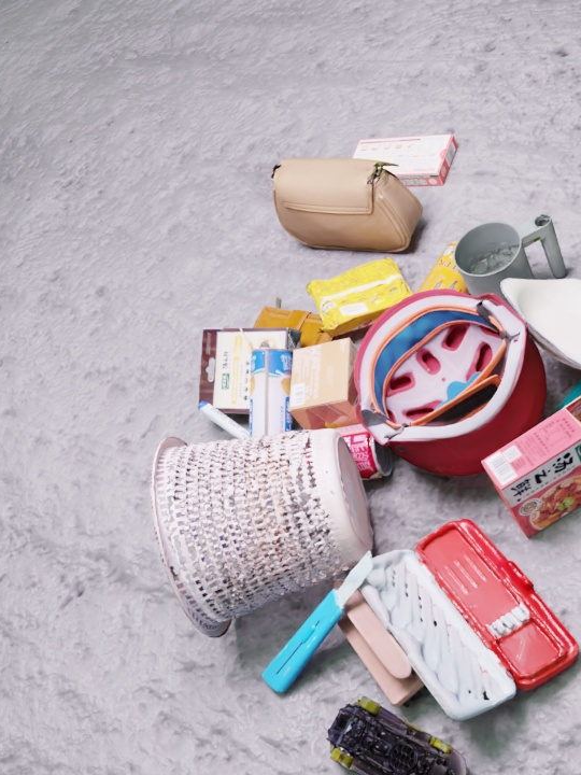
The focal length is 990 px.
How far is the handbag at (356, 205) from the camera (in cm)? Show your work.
Edge pixels: (273, 199), (422, 209)
Physical span across the line of sight ~ 20.5 cm
Apparent span = sqrt((422 - 273)**2 + (209 - 199)**2) = 149 px
Depth = focal length * physical span / apparent span = 990 * 20.5 / 149 = 136.2 cm
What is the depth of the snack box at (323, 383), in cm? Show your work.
Edge pixels: (325, 342), (324, 428)
Physical span across the line of sight ~ 10.5 cm
Apparent span = sqrt((325 - 324)**2 + (428 - 342)**2) = 86 px
Depth = focal length * physical span / apparent span = 990 * 10.5 / 86 = 120.9 cm
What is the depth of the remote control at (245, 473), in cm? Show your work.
Edge pixels: (206, 471), (289, 471)
Physical span across the line of sight ~ 10.5 cm
Apparent span = 289 - 206 = 83 px
Depth = focal length * physical span / apparent span = 990 * 10.5 / 83 = 125.2 cm
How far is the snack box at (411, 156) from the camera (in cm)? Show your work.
Edge pixels: (352, 156), (457, 149)
Physical span across the line of sight ~ 15.3 cm
Apparent span = sqrt((457 - 352)**2 + (156 - 149)**2) = 105 px
Depth = focal length * physical span / apparent span = 990 * 15.3 / 105 = 144.3 cm
